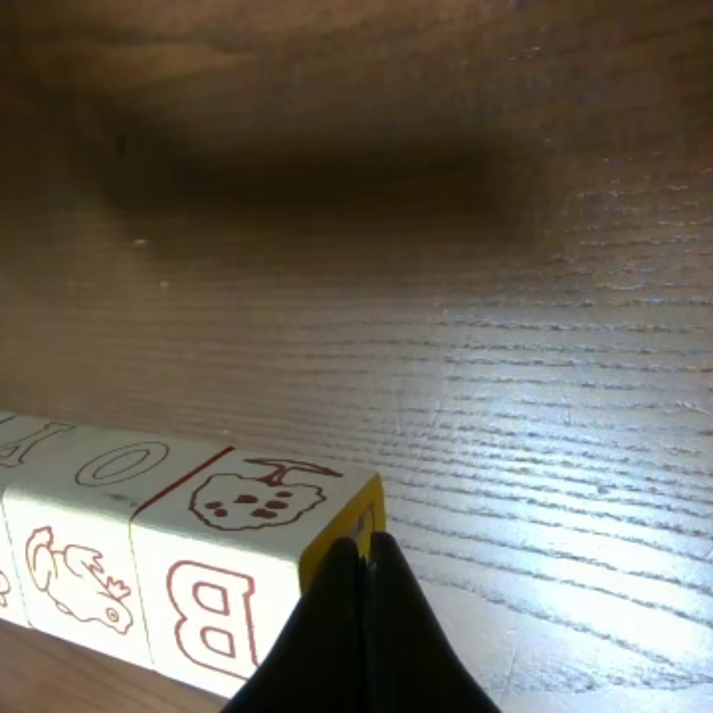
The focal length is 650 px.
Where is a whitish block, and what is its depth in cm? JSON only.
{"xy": [234, 535], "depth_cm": 9.7}
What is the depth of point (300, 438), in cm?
21.6
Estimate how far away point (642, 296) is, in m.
0.155
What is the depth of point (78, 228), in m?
0.241
